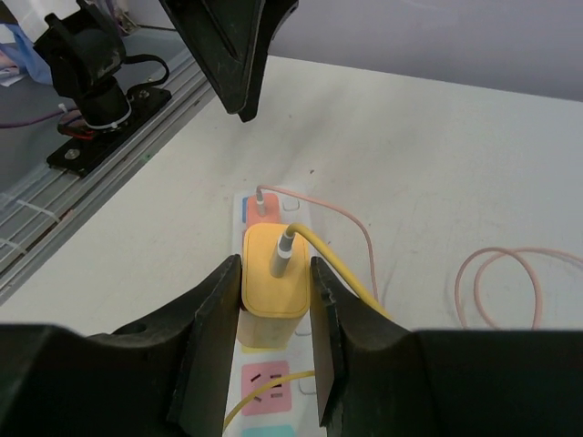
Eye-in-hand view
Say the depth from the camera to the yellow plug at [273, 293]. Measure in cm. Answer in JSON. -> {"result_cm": 13.4}
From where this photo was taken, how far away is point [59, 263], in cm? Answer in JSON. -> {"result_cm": 36.7}
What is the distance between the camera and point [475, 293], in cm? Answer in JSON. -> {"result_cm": 31.0}
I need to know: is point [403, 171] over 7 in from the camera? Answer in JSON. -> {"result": true}
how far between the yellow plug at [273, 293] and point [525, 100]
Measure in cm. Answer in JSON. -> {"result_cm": 51.3}
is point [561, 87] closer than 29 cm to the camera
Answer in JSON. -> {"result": false}
